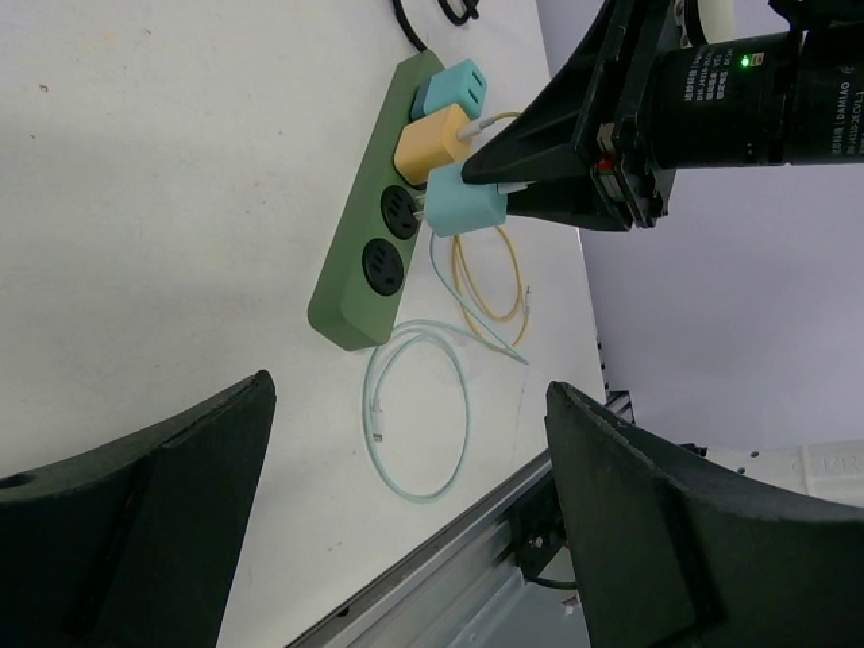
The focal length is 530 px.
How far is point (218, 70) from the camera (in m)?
0.289
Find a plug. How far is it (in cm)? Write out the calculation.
Position in the image: (461, 84)
Endpoints: (419, 89), (485, 89)
Span in pixels = 485 - 419 = 66 px
Actual span ~ 4.7 cm
Depth = focal length * actual span / span in pixels = 530 * 4.7 / 66 = 37.7 cm
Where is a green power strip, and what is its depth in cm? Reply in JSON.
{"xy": [361, 280], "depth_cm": 31.8}
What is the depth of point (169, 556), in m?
0.091
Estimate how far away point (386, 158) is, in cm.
35.5
